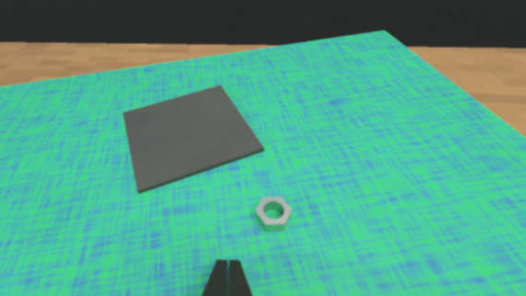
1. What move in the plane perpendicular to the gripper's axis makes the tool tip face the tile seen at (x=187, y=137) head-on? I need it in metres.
0.029 to the left / 0.051 up
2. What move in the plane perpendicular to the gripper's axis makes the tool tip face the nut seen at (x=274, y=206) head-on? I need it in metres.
0.025 to the right / 0.020 up
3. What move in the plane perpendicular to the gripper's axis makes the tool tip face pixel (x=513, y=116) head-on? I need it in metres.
0.191 to the right / 0.065 up
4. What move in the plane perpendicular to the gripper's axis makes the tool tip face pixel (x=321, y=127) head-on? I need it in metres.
0.064 to the right / 0.058 up
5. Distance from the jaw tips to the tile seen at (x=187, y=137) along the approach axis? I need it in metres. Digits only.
0.078
